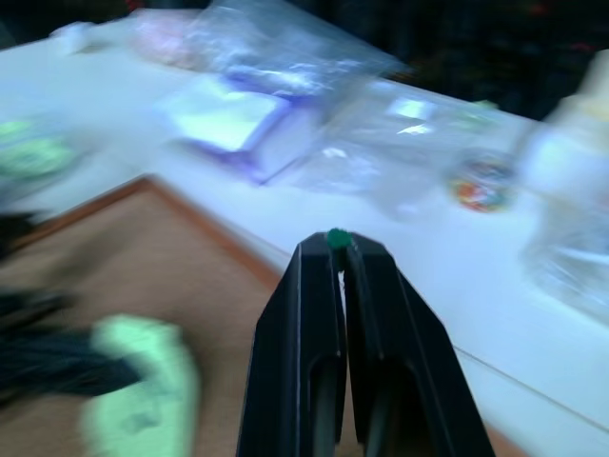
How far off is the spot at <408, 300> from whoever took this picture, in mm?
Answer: about 69mm
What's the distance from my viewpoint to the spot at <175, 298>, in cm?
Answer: about 27.9cm
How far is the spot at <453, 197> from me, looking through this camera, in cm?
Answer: about 36.3cm
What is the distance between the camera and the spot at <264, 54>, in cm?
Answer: about 47.3cm
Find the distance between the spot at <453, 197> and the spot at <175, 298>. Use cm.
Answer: about 26.9cm
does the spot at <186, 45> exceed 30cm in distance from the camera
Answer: yep
